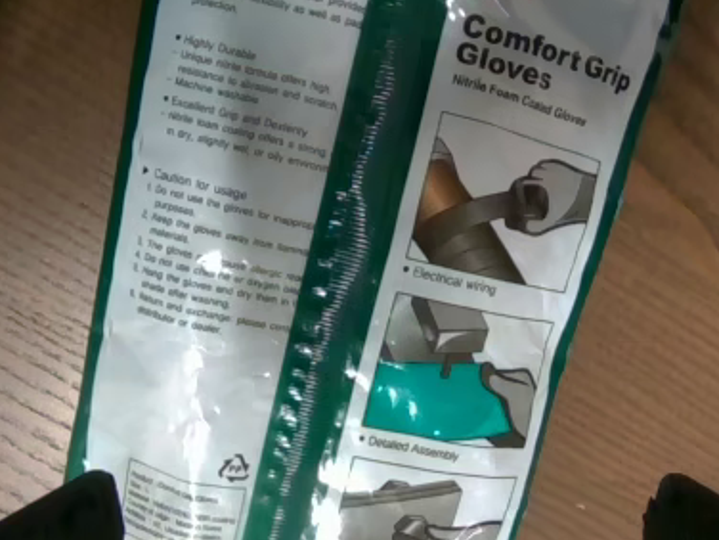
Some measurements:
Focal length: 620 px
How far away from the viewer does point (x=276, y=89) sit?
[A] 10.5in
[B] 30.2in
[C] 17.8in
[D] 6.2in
[D]

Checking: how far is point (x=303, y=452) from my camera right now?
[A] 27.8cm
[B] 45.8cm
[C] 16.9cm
[C]

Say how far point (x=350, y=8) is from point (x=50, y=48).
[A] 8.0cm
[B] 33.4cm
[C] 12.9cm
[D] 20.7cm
[A]

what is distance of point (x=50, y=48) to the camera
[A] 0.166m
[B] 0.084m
[A]

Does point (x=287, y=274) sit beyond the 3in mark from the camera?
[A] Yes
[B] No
[A]

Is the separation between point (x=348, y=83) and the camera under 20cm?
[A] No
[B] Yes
[B]

